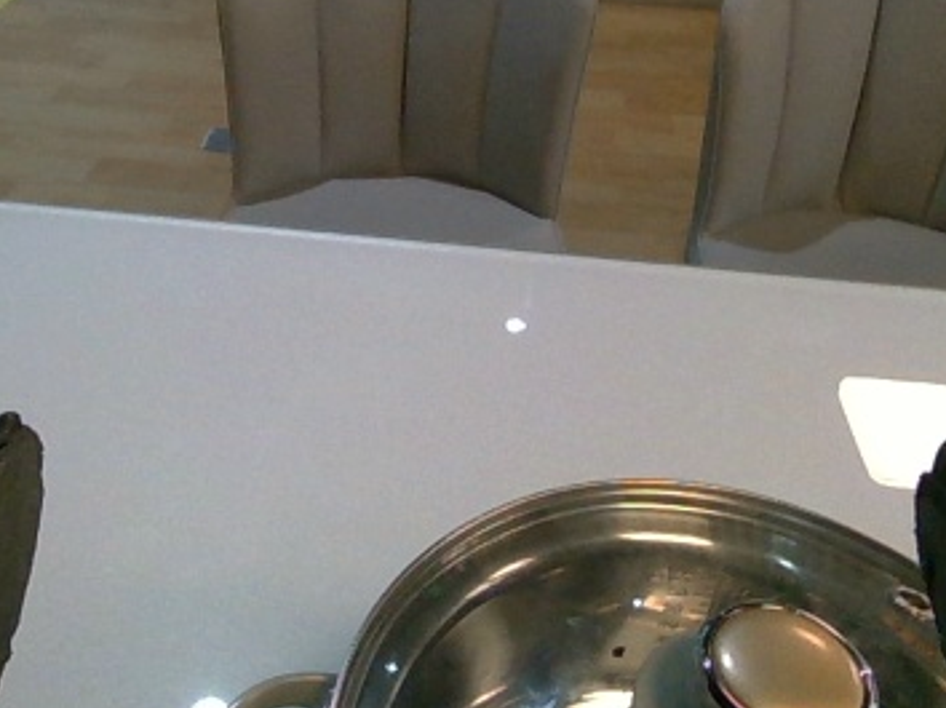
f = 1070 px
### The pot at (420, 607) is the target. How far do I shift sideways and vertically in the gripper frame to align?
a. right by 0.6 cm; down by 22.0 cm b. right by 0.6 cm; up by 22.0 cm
a

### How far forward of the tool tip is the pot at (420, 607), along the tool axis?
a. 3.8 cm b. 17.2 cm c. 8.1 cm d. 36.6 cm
b

